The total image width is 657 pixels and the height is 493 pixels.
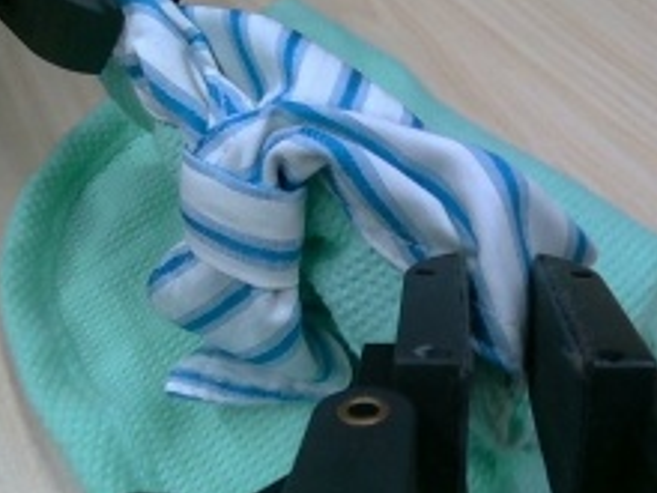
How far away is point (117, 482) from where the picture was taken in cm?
12.8

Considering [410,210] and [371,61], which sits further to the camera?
[371,61]

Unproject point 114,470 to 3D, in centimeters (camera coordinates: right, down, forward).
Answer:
(-4.0, 4.3, 13.1)

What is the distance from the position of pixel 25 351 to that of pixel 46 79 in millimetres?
118

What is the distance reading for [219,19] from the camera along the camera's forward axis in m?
0.116

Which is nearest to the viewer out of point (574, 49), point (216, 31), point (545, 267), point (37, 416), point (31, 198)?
point (545, 267)

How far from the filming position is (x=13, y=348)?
17.1 centimetres

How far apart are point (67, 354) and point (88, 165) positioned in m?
0.061

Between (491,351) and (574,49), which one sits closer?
(491,351)

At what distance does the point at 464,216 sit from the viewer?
0.307ft

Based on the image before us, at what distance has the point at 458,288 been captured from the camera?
8.4 centimetres

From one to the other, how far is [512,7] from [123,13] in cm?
16.6

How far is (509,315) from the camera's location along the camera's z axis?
0.090 metres

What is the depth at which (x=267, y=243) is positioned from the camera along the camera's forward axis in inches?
3.85

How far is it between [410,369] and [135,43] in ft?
0.304

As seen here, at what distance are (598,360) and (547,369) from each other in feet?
0.044

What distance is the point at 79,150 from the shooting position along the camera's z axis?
20.5cm

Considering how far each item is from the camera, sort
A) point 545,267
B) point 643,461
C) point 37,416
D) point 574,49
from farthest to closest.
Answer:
point 574,49 > point 37,416 > point 545,267 > point 643,461

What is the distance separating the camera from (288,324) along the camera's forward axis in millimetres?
107

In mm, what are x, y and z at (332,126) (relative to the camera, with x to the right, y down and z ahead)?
(1, -18, 97)

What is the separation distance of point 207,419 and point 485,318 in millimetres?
69

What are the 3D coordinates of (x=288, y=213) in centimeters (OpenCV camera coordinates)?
(-0.5, -0.5, 9.7)

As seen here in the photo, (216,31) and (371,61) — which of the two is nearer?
(216,31)
